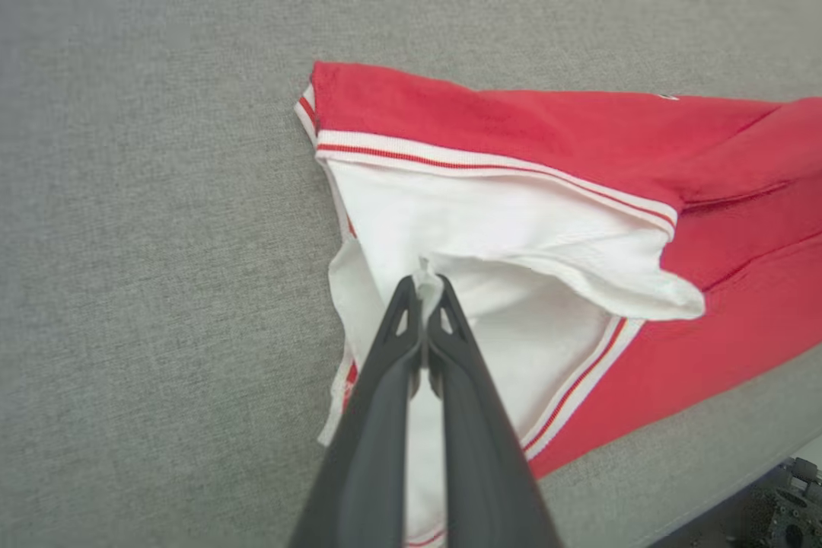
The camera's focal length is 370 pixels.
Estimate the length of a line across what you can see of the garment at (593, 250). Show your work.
Physical size ≈ 19.3 cm
Edge pixels: (585, 451), (601, 92)
Apparent size = √((601 - 585)² + (451 - 92)²) = 359 px
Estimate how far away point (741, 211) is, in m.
0.212
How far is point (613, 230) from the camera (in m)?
0.165
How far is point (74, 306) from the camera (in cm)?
14.7
